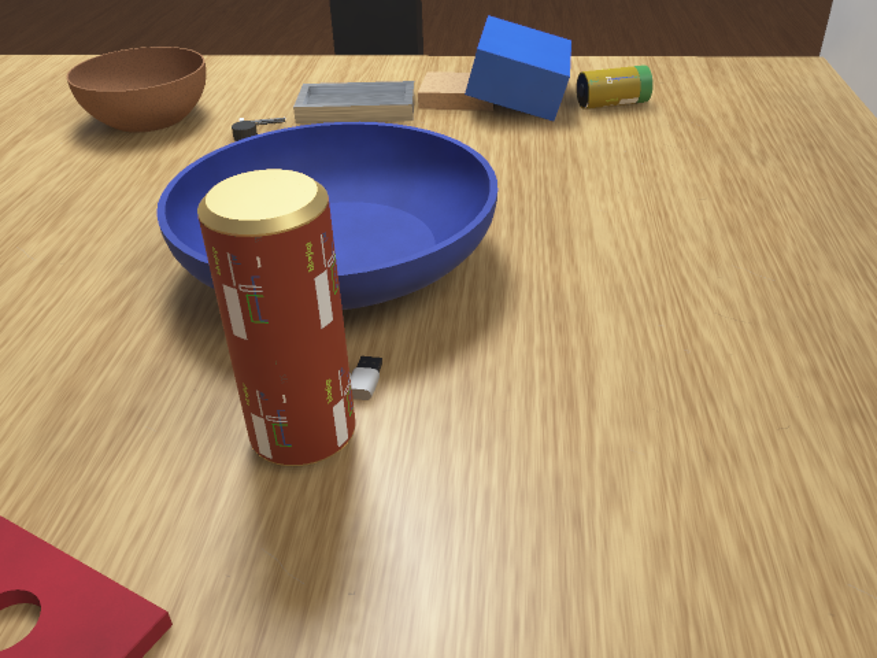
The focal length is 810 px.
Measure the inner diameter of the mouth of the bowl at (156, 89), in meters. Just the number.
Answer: 0.12
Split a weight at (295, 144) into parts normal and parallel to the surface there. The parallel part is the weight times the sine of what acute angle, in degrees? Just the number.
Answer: 77
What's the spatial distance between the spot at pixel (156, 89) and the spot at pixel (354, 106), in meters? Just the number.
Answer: 0.17
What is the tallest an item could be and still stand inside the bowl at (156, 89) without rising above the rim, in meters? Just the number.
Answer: 0.05
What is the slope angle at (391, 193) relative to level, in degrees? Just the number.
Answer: 29
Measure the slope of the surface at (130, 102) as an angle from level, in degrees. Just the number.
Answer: 81
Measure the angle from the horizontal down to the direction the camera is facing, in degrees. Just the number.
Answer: 36
